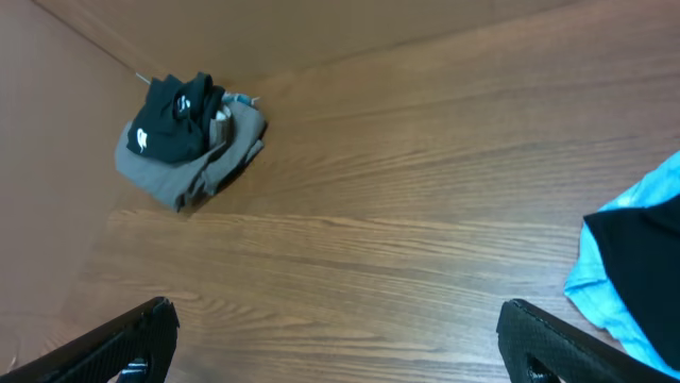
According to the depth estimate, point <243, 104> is 75 cm from the camera.
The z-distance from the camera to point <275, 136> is 74 cm.
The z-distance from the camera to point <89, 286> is 82 cm.
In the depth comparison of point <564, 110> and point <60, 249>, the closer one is point <564, 110>.
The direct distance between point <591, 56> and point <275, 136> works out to 56 cm.
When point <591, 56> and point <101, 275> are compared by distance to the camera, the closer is point <591, 56>.
